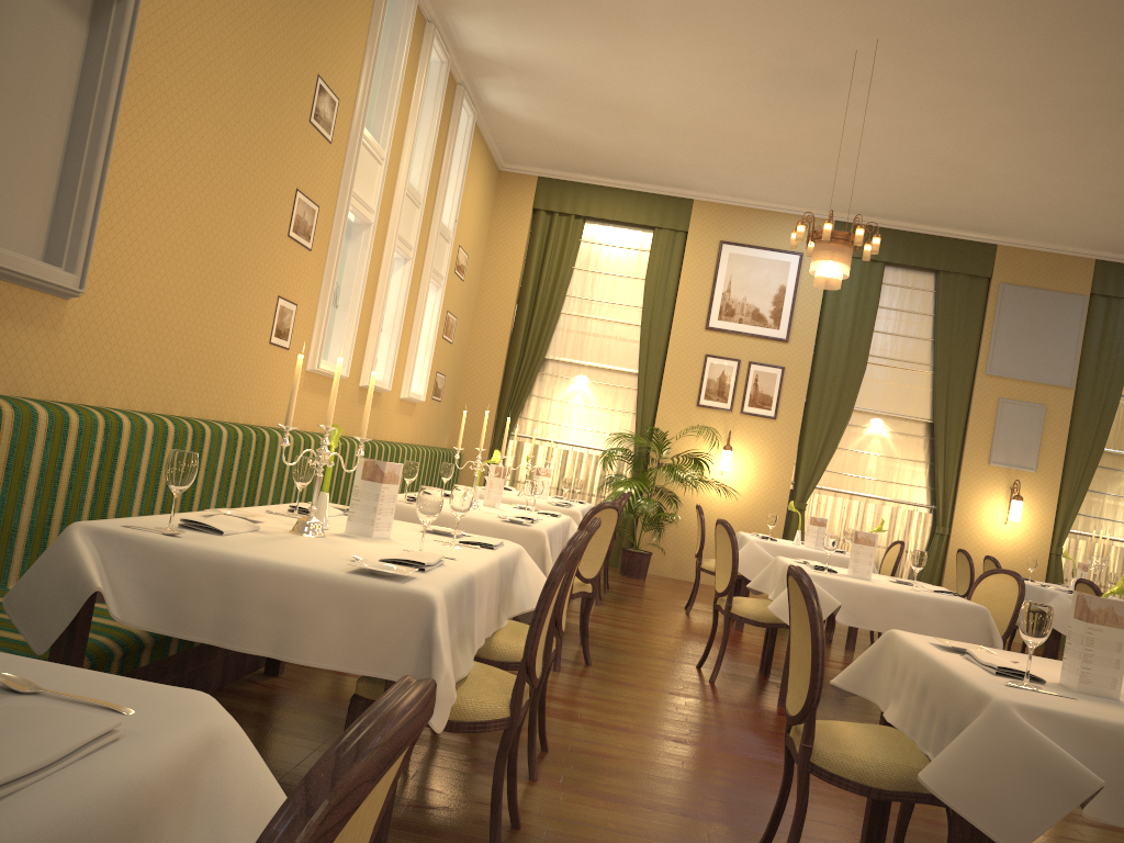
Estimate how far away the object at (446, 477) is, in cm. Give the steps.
Edge pixels: (453, 463), (444, 492)
Actual size ≈ 20.4 cm
Apparent size = √((453 − 444)² + (492 − 463)²) = 30 px
Focal length ≈ 970 px
Depth = focal length × actual size ÷ apparent size = 970 × 20.4 ÷ 30 = 659.6 cm
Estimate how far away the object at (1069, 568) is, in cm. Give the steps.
Edge pixels: (1064, 548), (1069, 588)
Actual size ≈ 36.9 cm
Apparent size = √((1069 − 1064)² + (588 − 548)²) = 40 px
Depth = focal length × actual size ÷ apparent size = 970 × 36.9 ÷ 40 = 894.8 cm
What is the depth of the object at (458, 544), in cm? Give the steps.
Edge pixels: (440, 544), (482, 544)
Actual size ≈ 16.2 cm
Apparent size = 482 − 440 = 42 px
Depth = focal length × actual size ÷ apparent size = 970 × 16.2 ÷ 42 = 374.1 cm
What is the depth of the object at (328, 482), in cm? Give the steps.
Edge pixels: (336, 424), (323, 528)
Actual size ≈ 37.7 cm
Apparent size = √((336 − 323)² + (528 − 424)²) = 105 px
Depth = focal length × actual size ÷ apparent size = 970 × 37.7 ÷ 105 = 348.3 cm
